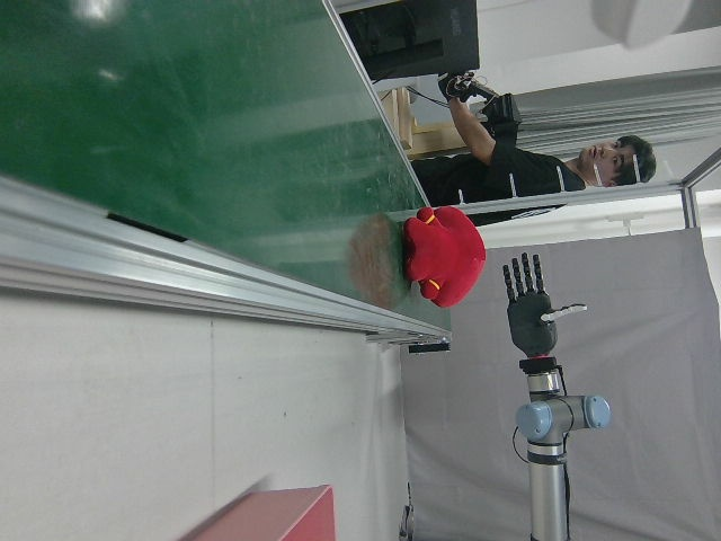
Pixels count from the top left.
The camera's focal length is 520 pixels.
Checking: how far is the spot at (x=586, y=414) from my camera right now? 1.18 meters
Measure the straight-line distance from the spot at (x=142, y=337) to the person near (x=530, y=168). 1.66 meters
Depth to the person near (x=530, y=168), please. 1.87 meters
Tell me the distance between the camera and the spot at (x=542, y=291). 1.34 meters
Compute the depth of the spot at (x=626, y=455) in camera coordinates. 1.51 meters
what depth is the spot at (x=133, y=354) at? 0.47 meters
